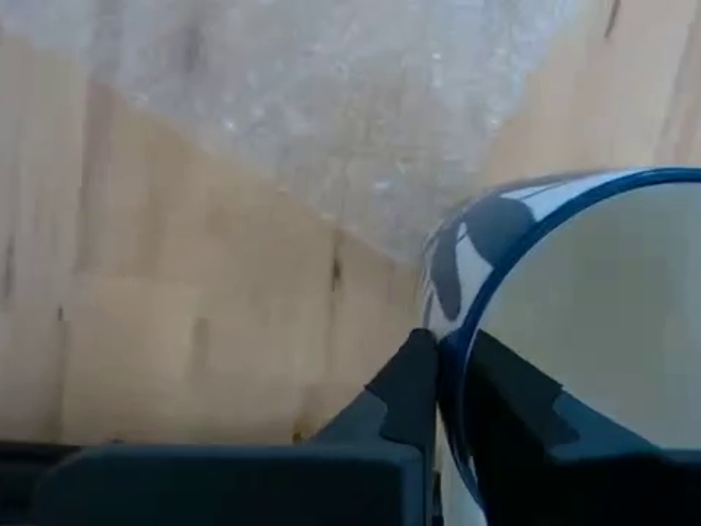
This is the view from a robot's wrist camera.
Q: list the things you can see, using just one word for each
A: mug, bubble-wrap, wood, gripper
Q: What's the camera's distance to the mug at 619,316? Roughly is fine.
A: 0.12 m
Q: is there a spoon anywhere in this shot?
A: no, there isn't
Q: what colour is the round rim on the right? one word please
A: blue
